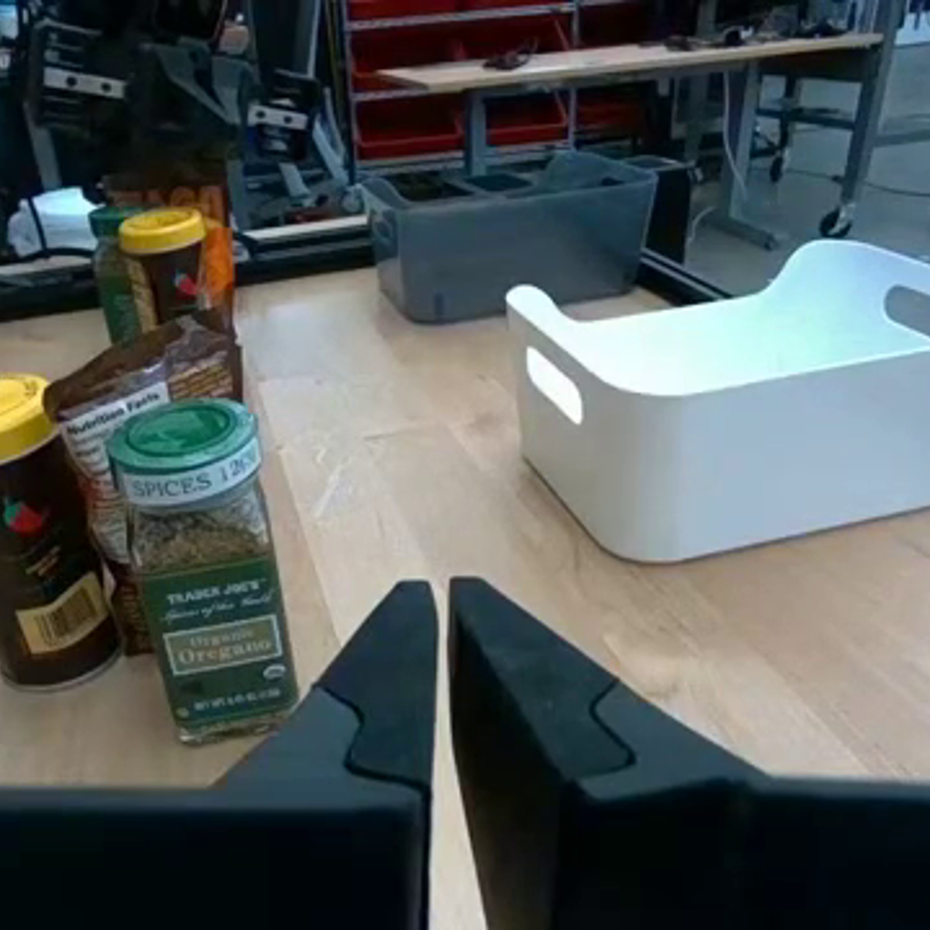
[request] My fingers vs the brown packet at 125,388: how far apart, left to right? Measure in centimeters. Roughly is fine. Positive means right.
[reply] -9
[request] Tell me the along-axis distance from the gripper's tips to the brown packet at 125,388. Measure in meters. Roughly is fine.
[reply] 0.17
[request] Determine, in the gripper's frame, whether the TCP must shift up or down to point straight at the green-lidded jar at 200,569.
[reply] down
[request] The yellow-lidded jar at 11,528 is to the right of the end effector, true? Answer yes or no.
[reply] no
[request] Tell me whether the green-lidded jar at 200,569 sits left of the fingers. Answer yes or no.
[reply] yes
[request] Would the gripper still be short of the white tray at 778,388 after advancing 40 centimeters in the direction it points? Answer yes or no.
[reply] no
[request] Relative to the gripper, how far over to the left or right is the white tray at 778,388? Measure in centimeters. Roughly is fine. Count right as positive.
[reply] 14
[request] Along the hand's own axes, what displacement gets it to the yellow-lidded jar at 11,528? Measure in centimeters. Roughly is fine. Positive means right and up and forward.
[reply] (-12, -6, 15)
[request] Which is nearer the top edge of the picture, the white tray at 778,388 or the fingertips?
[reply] the white tray at 778,388
